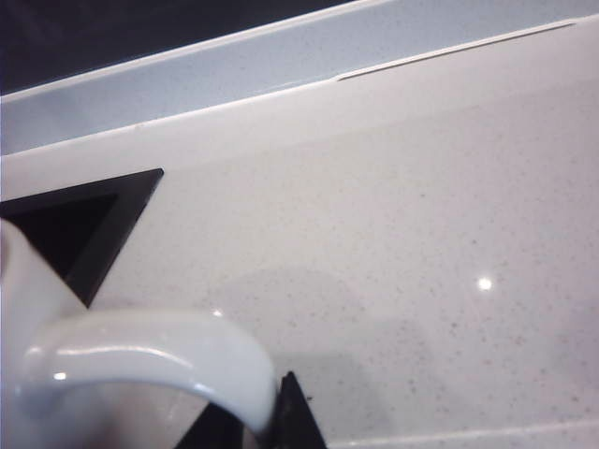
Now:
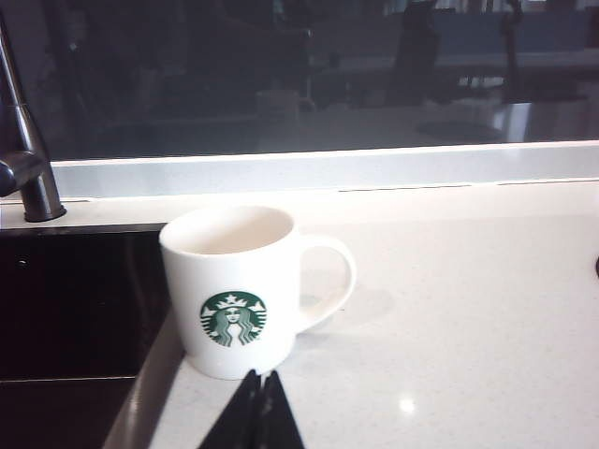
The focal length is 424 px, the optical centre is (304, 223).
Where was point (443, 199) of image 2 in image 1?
[526, 61]
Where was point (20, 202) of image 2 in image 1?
out of view
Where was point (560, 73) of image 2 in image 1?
out of view
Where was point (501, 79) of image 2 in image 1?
out of view
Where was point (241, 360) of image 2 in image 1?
out of view
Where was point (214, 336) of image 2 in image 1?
out of view
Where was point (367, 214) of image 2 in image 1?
[384, 118]
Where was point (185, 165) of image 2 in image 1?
[99, 83]
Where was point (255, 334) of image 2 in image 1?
out of view
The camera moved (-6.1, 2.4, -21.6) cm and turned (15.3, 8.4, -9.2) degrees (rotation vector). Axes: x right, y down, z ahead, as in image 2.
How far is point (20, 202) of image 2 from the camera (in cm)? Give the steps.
Match in image 1: out of view, so can't triangulate
Depth by eye: about 59.8 cm
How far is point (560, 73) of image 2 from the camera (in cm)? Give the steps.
Match in image 1: out of view, so can't triangulate
Depth by eye: about 59.4 cm
